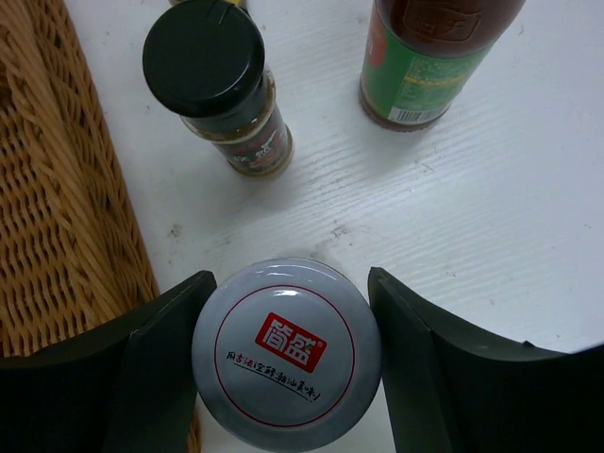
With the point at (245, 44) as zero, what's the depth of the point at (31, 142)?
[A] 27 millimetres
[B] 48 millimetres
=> [B]
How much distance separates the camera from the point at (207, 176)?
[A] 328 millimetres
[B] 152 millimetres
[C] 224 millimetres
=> [C]
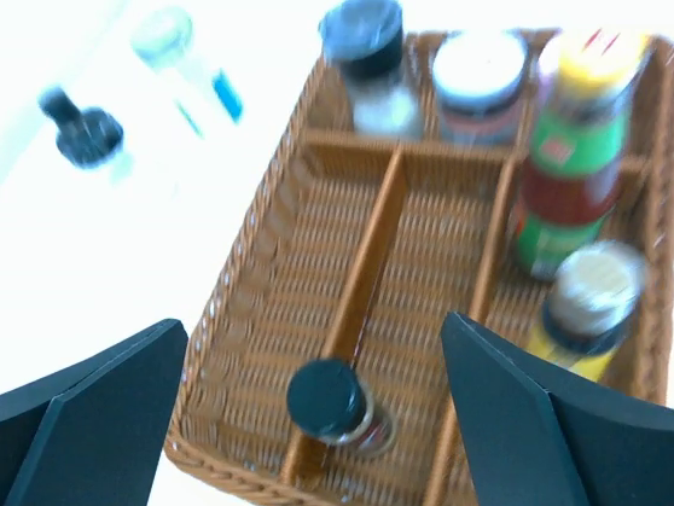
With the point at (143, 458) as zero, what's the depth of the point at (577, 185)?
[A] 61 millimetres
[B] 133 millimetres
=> [B]
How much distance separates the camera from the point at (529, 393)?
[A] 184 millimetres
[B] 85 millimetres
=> [B]
